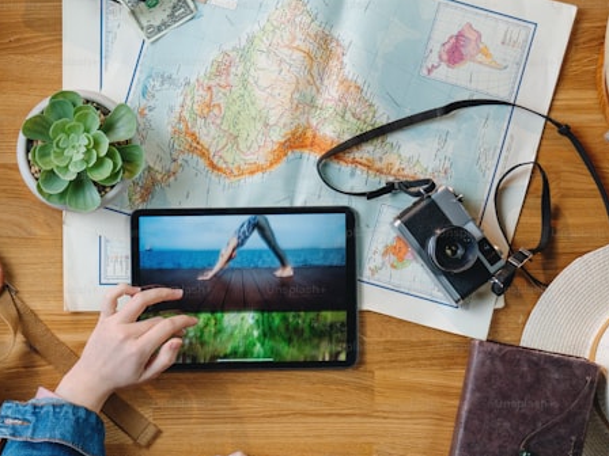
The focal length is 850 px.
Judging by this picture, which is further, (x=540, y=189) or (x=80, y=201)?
(x=540, y=189)

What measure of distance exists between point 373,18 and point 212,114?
0.28 m

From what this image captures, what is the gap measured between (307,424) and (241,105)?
0.49 metres

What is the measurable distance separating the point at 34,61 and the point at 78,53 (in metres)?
0.07

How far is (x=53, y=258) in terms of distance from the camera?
1236 mm

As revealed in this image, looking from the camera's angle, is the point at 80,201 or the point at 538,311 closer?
the point at 80,201

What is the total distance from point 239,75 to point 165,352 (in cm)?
42

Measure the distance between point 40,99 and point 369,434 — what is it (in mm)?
704

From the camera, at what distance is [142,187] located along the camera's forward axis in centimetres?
125

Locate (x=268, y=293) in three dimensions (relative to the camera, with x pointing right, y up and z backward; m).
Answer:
(-0.05, -0.10, -1.27)

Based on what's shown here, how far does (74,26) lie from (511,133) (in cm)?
67

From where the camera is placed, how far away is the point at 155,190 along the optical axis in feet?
4.11

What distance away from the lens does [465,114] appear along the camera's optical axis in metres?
1.34

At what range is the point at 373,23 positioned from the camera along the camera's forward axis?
1309 millimetres

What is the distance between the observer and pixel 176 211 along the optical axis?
1.25 metres

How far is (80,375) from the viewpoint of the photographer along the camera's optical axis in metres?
1.18

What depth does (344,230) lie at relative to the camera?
1.30 meters

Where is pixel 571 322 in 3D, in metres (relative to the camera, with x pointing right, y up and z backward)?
(0.39, -0.14, -1.35)

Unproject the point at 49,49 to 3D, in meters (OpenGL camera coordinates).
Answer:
(-0.38, 0.26, -1.23)

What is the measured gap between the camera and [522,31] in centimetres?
135
